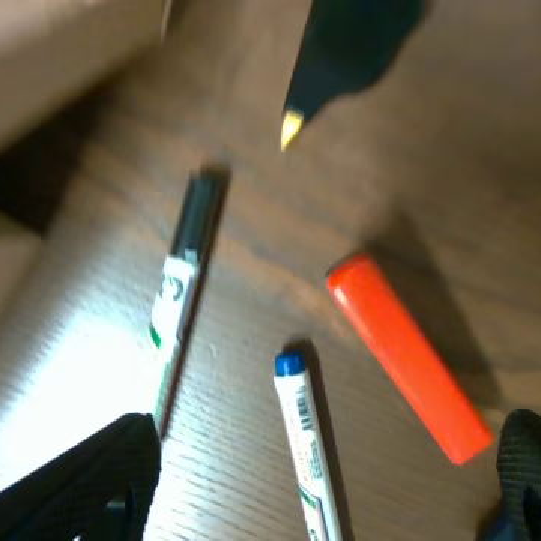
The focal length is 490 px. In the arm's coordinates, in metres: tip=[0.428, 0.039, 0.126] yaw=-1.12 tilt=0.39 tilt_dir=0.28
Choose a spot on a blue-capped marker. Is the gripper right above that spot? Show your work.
Blue-capped marker: pixel (293, 388)
Spot straight below the gripper: (306, 330)
Offset right in the picture ≈ -0.006 m
Offset up in the picture ≈ -0.024 m
Picture right, in the arm's axes = (cos(yaw), sin(yaw)) = (cos(-1.12), sin(-1.12)) = (0.436, -0.900)
Picture up, in the arm's axes = (-sin(yaw), cos(yaw)) = (0.900, 0.436)
Move = offset right × picture right + offset up × picture up = -0.006 × (0.436, -0.900) + (-0.024) × (0.900, 0.436) = (-0.024, -0.005) m
Target = tip + move = (0.428, 0.039) + (-0.024, -0.005) = (0.404, 0.034) m
Distance to move = √((-0.024)² + (-0.005)²) = 0.025 m
Lined up (within 0.02 m)? 0.025 ≥ 0.02, so no
